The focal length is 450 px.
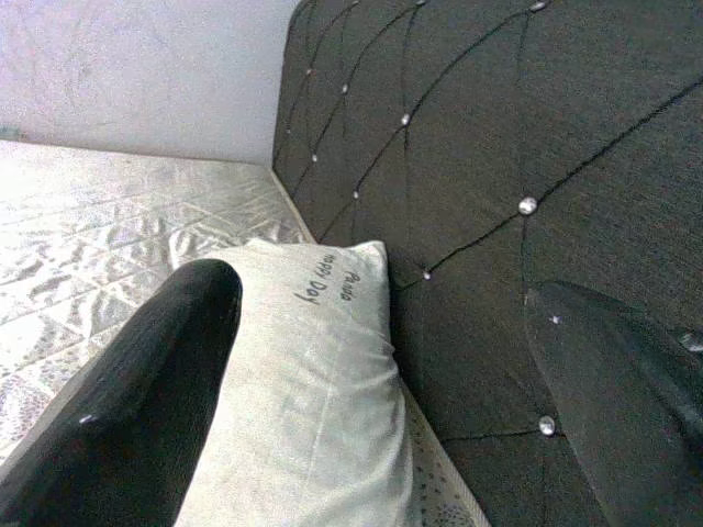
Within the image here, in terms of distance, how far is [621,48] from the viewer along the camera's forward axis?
382 millimetres

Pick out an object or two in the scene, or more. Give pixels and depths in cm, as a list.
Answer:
- pillow (319, 385): 40.7 cm

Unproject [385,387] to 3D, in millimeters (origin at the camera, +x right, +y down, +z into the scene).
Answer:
(27, 127, 458)

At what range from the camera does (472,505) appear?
1.659 feet

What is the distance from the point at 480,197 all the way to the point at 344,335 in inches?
8.66

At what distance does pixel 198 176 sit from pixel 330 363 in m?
0.924

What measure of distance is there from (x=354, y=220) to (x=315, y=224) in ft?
0.673

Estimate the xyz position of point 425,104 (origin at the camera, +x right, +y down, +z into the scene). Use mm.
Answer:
(93, -217, 619)

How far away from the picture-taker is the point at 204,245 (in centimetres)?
89.9

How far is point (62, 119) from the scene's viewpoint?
118.2 centimetres

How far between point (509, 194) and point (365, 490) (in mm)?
319

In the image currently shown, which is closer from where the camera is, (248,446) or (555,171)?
(248,446)

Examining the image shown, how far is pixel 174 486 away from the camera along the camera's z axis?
7.1 centimetres

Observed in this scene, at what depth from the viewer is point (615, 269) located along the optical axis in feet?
1.204

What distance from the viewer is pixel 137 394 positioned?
0.060 metres

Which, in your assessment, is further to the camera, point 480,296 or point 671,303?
point 480,296

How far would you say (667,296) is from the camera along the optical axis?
330 mm
